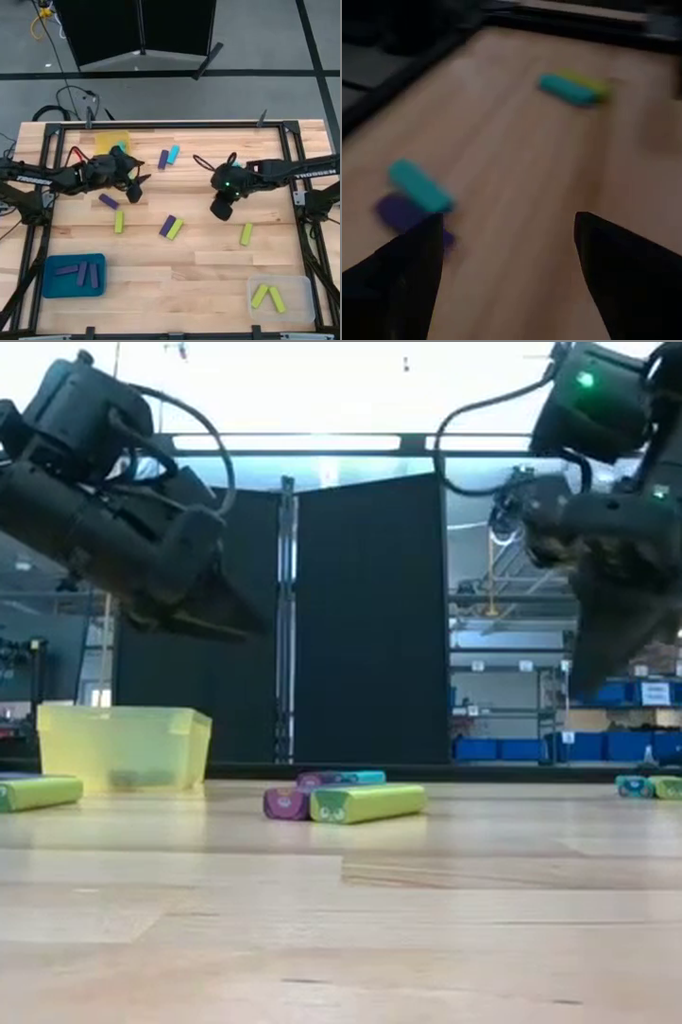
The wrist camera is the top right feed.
How far does the purple block near (406, 213) sit to either side of the jaws? A rough figure will do.
Answer:
0.07m to the left
Is the cyan block near (419, 185) within a radius of 0.4m around the gripper fingertips? Write 1 for yes and 0 for no.
Answer:
1
How far does the arm still need to advance before the fingertips are even with the purple block near (406, 213)? A rough figure will do.
Answer:
0.13m
